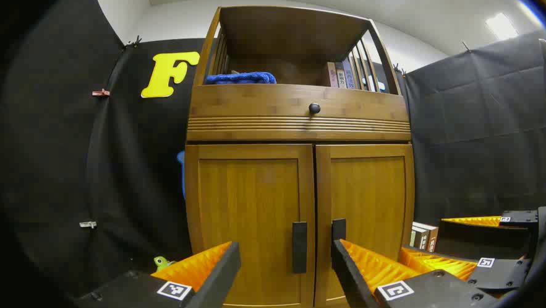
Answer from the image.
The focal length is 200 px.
(1) The round knob near 313,108 closer than the dark vertical handle near 300,247? True or false?
Solution: false
(2) Say which is nearer to the lens: the matching handle near 337,230 or the blue cloth near 240,77.
Solution: the matching handle
(3) Give me the direct distance from the spot at pixel 419,121 to the wooden shoe cabinet near 298,186.
Solution: 47.9 inches
(4) What's the distance between the dark vertical handle near 300,247 and the matching handle near 337,230?
Solution: 3.5 inches
(5) Between the spot at pixel 192,289 and the wooden shoe cabinet near 298,186, what's closest to the camera?
Solution: the spot at pixel 192,289
(6) From where this photo was taken, how far away is the spot at pixel 419,121?
Solution: 42.7 inches
(7) How far is the round knob near 313,108 from the blue cloth near 240,77?
Solution: 8.8 inches
(8) Need to know the nearer one: the spot at pixel 353,8 or the spot at pixel 313,282.
Solution: the spot at pixel 313,282
